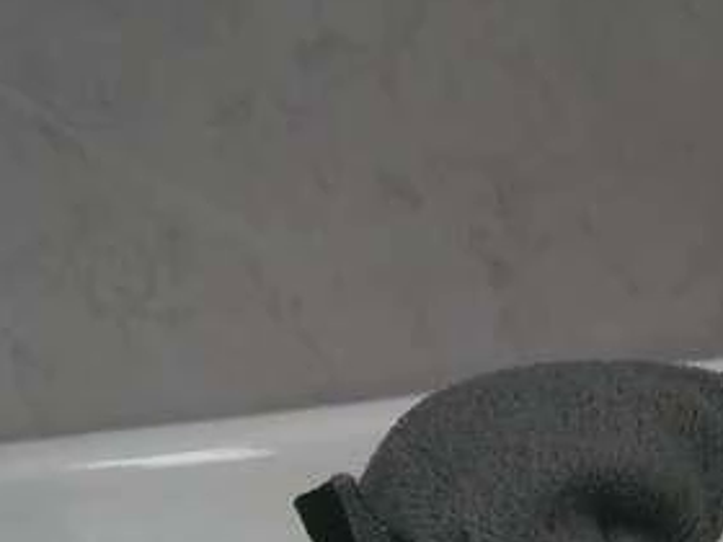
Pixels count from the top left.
Is it the dark grey towel located at (561,507) or pixel (143,277) that's farther from the camera?
A. the dark grey towel located at (561,507)
B. pixel (143,277)

B

Is it pixel (693,540) or pixel (680,78) that's farther from the camera?
A. pixel (680,78)
B. pixel (693,540)

A

Let me know the depth of pixel (210,187).
A. 31.8 centimetres
B. 19.9 centimetres

A

Pixel (566,117) — depth?
A. 162.6 centimetres
B. 53.1 centimetres
C. 30.4 centimetres
D. 93.0 centimetres

C

How far off is pixel (450,344) from whoever took this picture?
A. 32.7 centimetres
B. 19.5 centimetres

A

What's the depth to pixel (83,65)?
A. 59.2 centimetres
B. 31.1 centimetres
C. 112.7 centimetres

B

Please compute the straight-line distance between pixel (450,344) and the dark grey towel located at (561,507).
A. 9.1 centimetres
B. 16.2 centimetres
C. 51.4 centimetres
D. 28.9 centimetres

B

I'd like to know the distance between pixel (143,277) and pixel (210,187).
A. 1.8 centimetres
B. 3.7 centimetres

B

